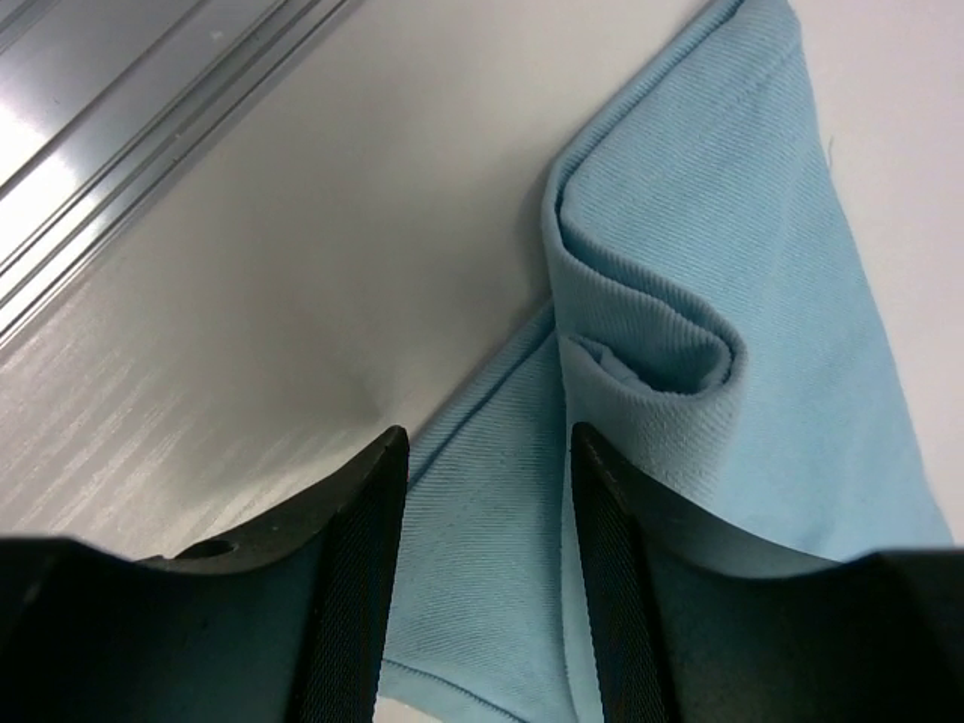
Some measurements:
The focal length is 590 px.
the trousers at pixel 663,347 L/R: right
